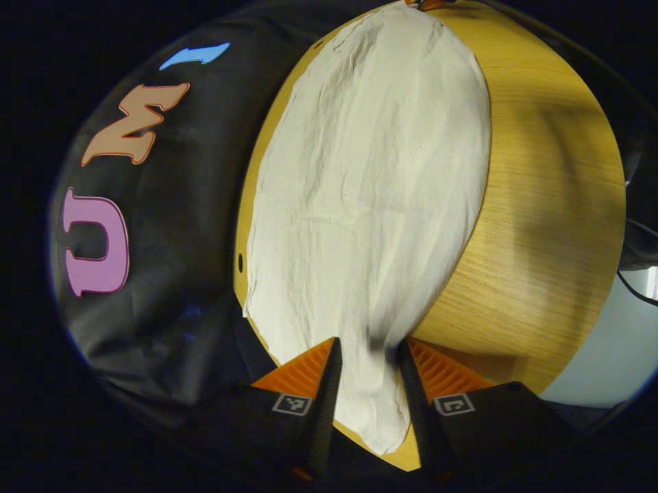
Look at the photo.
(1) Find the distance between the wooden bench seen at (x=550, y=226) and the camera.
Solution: Roughly 0.061 m
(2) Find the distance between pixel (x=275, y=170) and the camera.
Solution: Roughly 0.348 m
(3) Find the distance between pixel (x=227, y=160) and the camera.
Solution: Roughly 0.601 m
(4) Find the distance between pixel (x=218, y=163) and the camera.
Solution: Roughly 0.583 m
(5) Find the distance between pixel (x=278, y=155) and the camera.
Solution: Roughly 0.347 m
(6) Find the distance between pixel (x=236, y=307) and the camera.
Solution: Roughly 0.692 m
